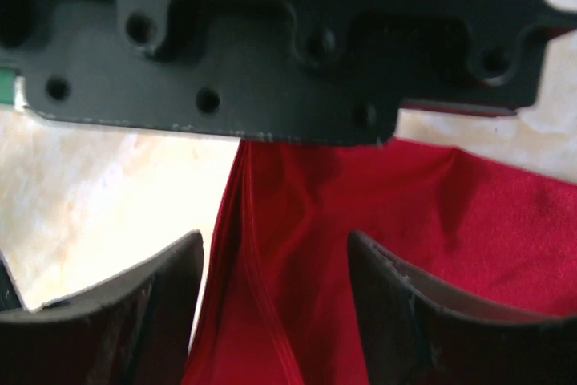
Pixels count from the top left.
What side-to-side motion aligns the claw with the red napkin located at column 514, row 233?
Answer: Right: 11 centimetres
